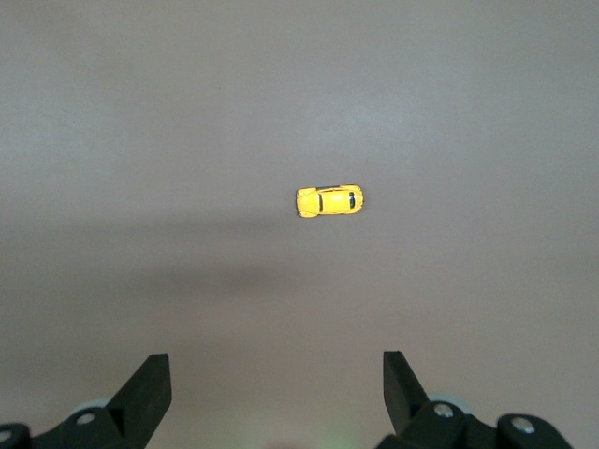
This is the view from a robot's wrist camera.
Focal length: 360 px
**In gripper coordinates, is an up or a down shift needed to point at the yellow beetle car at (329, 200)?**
up

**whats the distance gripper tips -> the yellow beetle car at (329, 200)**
41.7 centimetres

